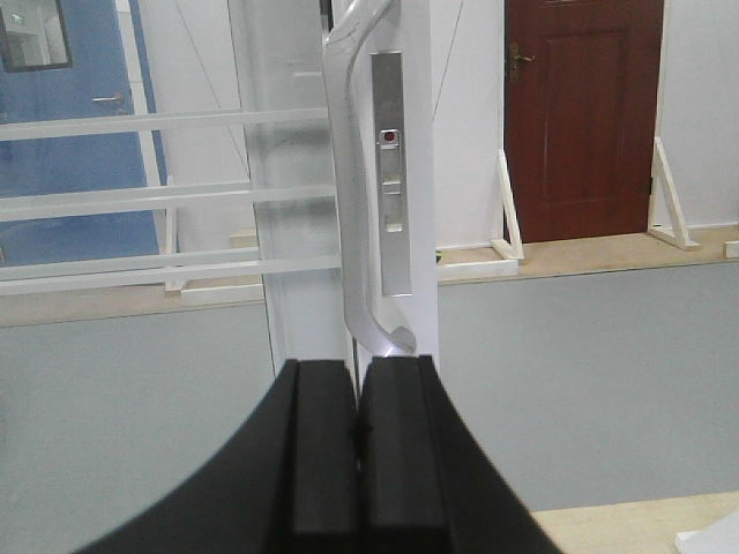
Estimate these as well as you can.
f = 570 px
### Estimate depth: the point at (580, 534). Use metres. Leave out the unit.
1.251

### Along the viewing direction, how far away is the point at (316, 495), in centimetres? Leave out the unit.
8.0

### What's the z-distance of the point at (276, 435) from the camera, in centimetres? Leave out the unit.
9.0

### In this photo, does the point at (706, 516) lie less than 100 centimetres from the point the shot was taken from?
no

